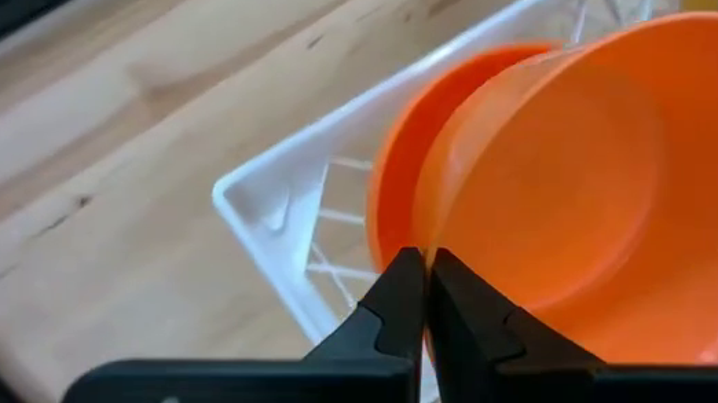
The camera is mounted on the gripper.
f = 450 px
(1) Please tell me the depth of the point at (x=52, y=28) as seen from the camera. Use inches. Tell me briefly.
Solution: The point at (x=52, y=28) sits about 12.1 inches away.
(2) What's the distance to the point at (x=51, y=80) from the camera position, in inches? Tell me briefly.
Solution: The depth is 12.3 inches.
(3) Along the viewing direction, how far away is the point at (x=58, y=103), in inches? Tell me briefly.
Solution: It's roughly 12.4 inches from the lens.
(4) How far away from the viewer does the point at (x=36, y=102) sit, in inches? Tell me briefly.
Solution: That's 12.3 inches.
